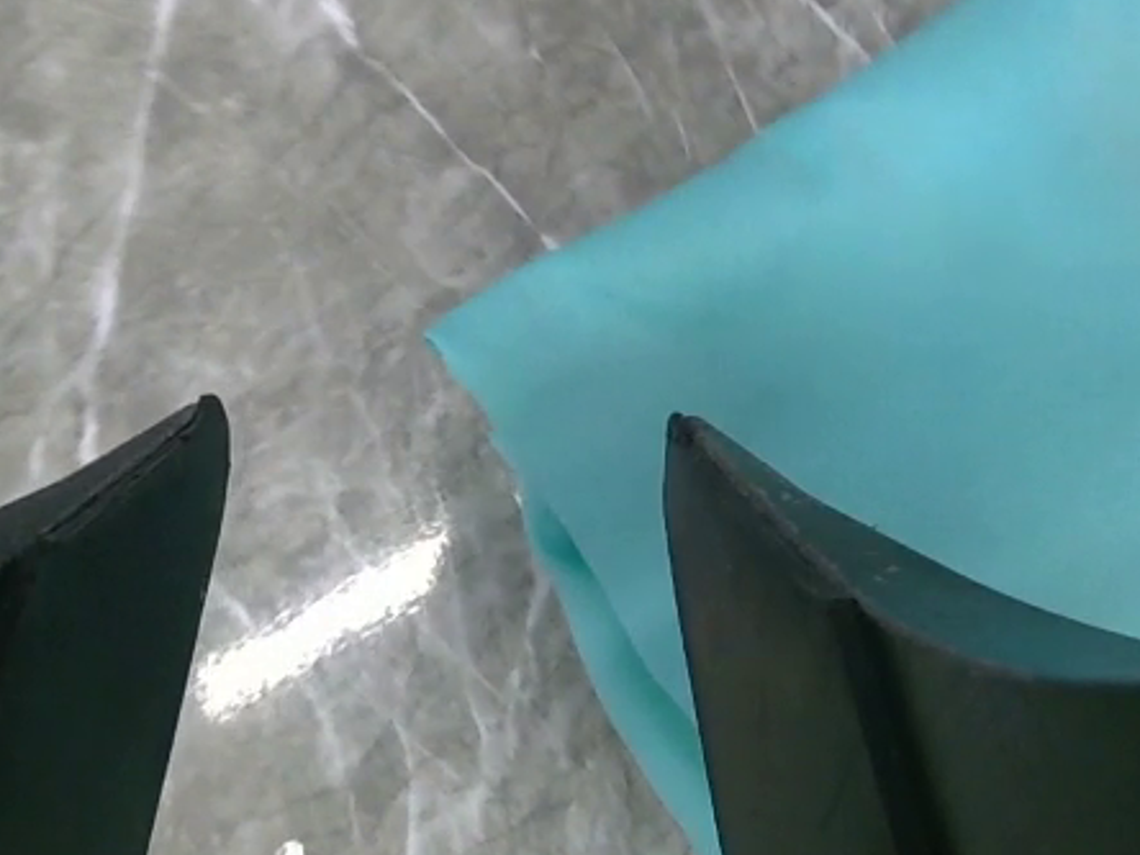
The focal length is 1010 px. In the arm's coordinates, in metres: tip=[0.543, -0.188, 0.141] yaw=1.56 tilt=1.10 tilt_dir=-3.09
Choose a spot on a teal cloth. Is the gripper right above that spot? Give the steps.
Teal cloth: at (992, 293)
Where the gripper would land: (511, 473)
Error right in the image ≈ 0.113 m
Error up in the image ≈ 0.041 m
Image right, in the arm's axes = (cos(yaw), sin(yaw)) = (cos(1.56), sin(1.56)) = (0.011, 1.000)
Image up, in the arm's axes = (-sin(yaw), cos(yaw)) = (-1.000, 0.011)
Move = error right × image right + error up × image up = 0.113 × (0.011, 1.000) + 0.041 × (-1.000, 0.011) = (-0.040, 0.113) m
Goal = tip + move = (0.543, -0.188) + (-0.040, 0.113) = (0.503, -0.075) m
Length of the move = √((-0.040)² + 0.113²) = 0.120 m
Lined up (within 0.02 m)? 0.120 ≥ 0.02, so no
